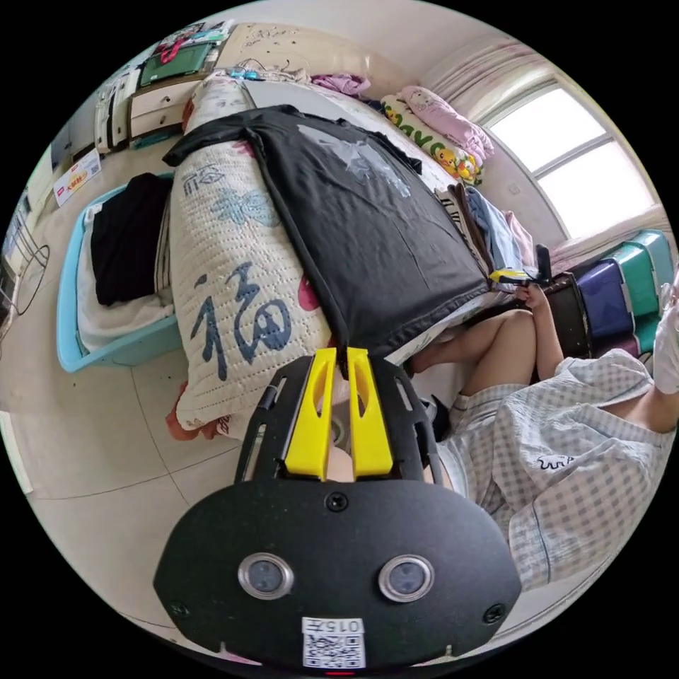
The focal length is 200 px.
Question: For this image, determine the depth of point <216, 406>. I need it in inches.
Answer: Its depth is about 5.9 in.

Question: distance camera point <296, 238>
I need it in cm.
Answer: The camera is 17.6 cm from point <296, 238>.

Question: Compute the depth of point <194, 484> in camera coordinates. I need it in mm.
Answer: Roughly 389 mm.

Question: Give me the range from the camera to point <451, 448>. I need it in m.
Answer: I'd estimate 0.343 m.

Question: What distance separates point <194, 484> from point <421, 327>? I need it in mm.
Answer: About 697 mm.

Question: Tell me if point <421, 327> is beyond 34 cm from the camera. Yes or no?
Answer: no

